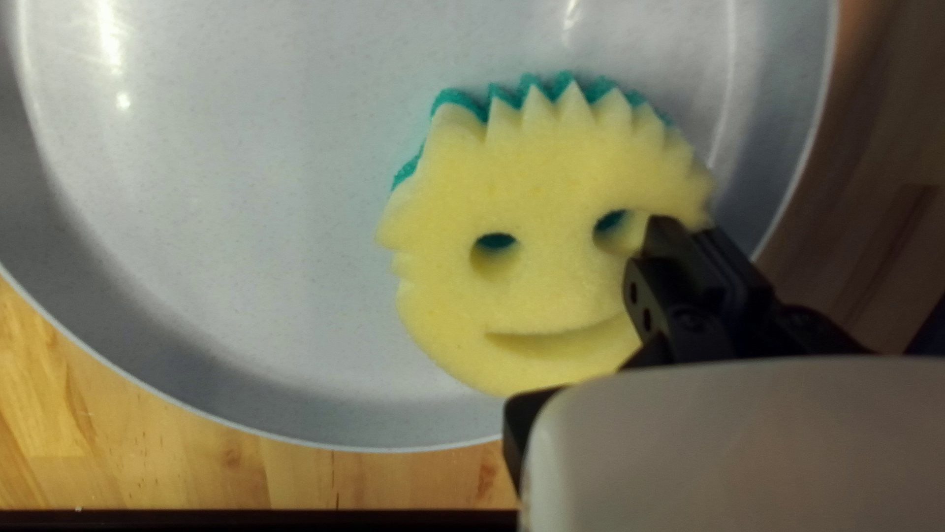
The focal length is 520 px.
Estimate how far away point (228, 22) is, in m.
0.147
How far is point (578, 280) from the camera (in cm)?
15.7
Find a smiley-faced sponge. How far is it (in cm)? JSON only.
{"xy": [537, 286], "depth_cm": 15.8}
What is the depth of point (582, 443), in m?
0.069
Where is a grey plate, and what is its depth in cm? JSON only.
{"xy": [245, 196], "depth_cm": 17.6}
